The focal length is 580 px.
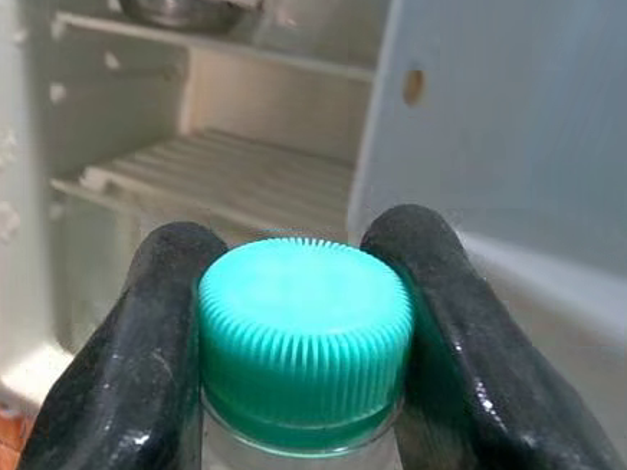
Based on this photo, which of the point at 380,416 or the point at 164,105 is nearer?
the point at 380,416

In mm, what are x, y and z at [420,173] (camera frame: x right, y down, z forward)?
(47, -28, 266)

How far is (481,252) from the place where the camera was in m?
0.24

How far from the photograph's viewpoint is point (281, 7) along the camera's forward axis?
24.13 inches

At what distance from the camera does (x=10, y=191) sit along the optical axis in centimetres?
57.0

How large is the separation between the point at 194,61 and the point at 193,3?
0.876 ft

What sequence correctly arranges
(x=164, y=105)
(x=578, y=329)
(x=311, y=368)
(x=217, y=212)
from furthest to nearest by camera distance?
(x=164, y=105)
(x=217, y=212)
(x=578, y=329)
(x=311, y=368)

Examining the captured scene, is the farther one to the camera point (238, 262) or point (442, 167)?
point (442, 167)

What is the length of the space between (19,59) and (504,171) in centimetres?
47.6

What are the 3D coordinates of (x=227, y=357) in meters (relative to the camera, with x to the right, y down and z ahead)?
(-0.011, 0.015, 0.070)

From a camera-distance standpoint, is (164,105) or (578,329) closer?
(578,329)

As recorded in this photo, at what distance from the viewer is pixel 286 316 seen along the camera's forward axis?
7.0 cm

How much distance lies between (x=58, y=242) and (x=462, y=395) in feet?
2.17

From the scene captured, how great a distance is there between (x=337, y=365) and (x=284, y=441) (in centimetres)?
1.4

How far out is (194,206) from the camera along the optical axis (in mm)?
579

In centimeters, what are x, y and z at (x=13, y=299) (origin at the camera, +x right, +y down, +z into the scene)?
(-33.6, 7.3, 62.1)

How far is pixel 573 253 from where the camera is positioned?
0.816ft

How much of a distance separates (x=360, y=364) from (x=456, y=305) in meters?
0.01

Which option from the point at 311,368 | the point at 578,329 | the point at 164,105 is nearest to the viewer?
the point at 311,368

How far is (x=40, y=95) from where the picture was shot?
0.57m

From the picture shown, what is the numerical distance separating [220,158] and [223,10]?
212 mm

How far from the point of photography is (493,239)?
0.833 ft

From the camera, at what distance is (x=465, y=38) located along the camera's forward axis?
9.65 inches
